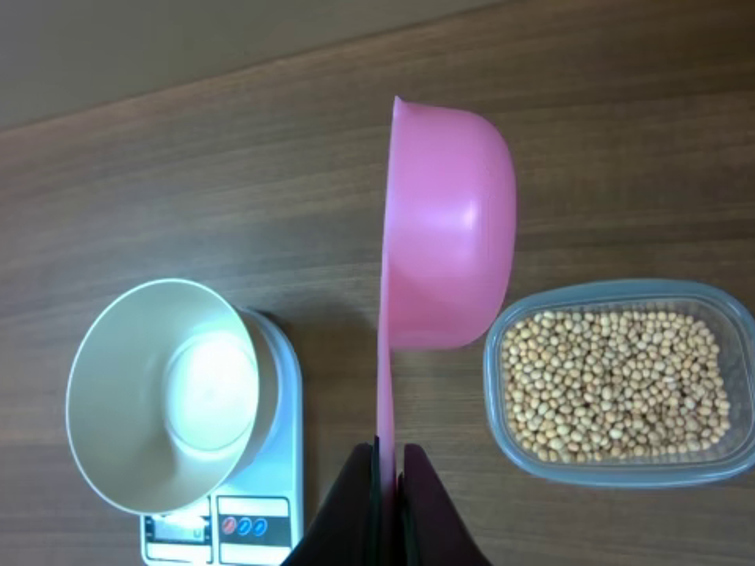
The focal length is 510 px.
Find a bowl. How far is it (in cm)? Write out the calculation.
Position in the image: (686, 297)
Opposite edges: (630, 280), (630, 486)
Apparent span = 486 - 280 = 206 px
True span: about 12.2 cm
Distance = focal length * true span / apparent span = 510 * 12.2 / 206 = 30.2 cm
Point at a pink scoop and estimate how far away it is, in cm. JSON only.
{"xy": [423, 211], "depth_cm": 9.7}
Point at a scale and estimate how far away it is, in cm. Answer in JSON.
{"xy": [239, 527], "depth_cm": 41.2}
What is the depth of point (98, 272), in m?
0.539
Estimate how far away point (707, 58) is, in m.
0.405
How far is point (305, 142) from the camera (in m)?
0.497
